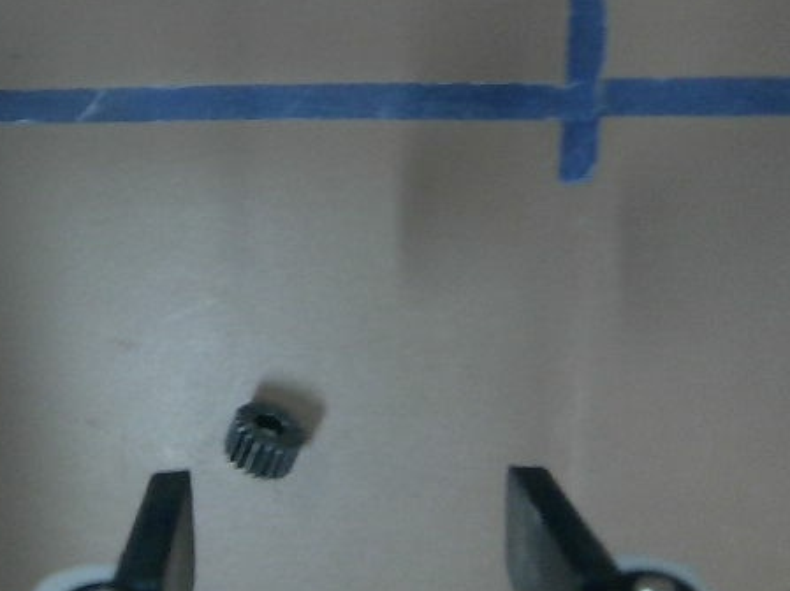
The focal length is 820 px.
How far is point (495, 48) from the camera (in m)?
0.221
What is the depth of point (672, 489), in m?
0.228
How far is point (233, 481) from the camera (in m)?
0.254
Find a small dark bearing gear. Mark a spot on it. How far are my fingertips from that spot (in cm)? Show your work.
Where the fingertips would meet: pixel (347, 511), depth: about 16.0 cm
Small dark bearing gear: pixel (266, 440), depth: about 24.3 cm
Ahead = object depth - fingertip depth = 24.3 - 16.0 = 8.3 cm
Right of the fingertips: about -1.8 cm
Down from the fingertips: about 0.9 cm
Total distance = sqrt(ahead^2 + right^2 + down^2) = sqrt(8.3^2 + (-1.8)^2 + 0.9^2) = 8.5 cm
